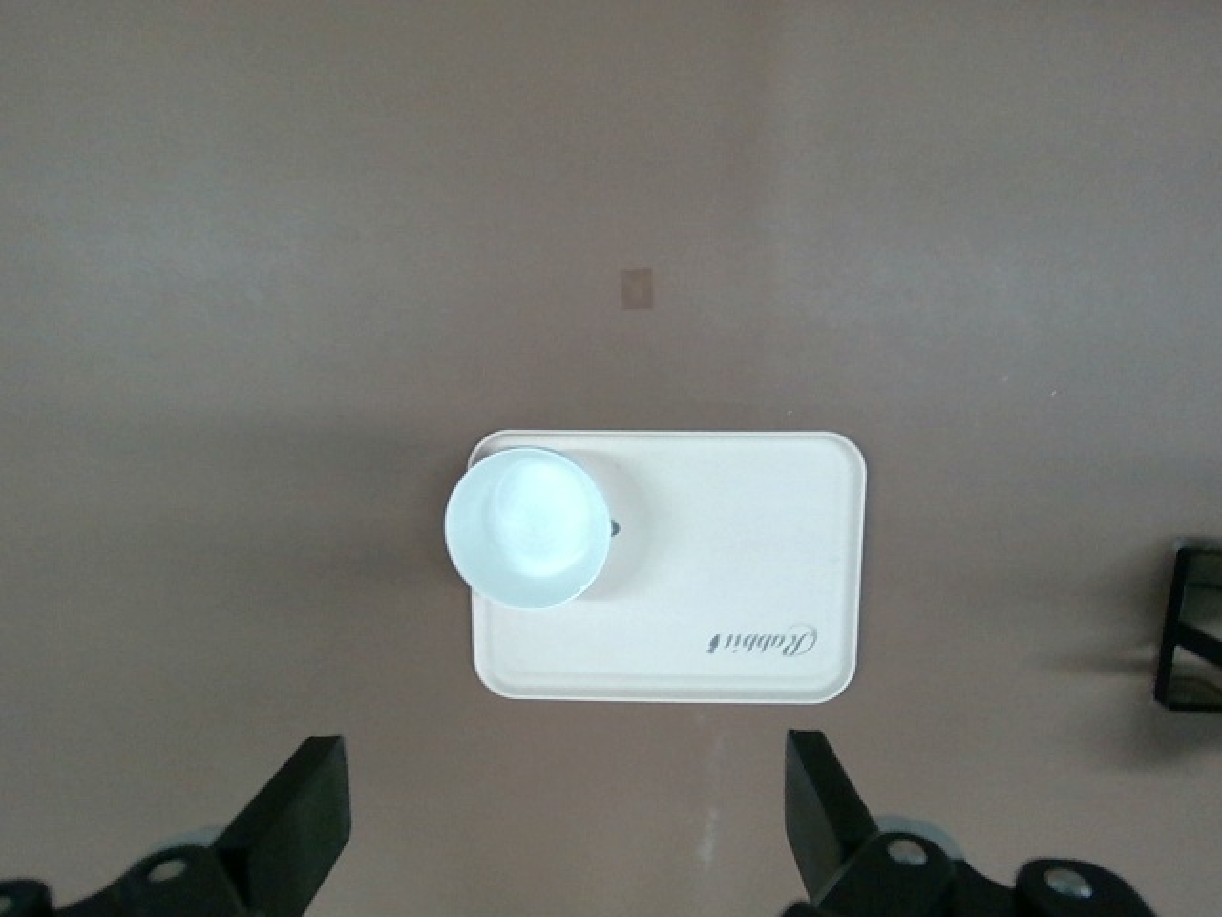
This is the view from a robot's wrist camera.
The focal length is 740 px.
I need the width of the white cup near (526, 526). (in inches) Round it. 5 in
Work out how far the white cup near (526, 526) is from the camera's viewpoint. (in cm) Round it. 57 cm
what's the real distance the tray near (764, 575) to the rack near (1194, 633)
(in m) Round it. 0.32 m
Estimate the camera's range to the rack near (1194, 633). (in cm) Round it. 55 cm
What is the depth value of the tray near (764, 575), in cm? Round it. 58 cm
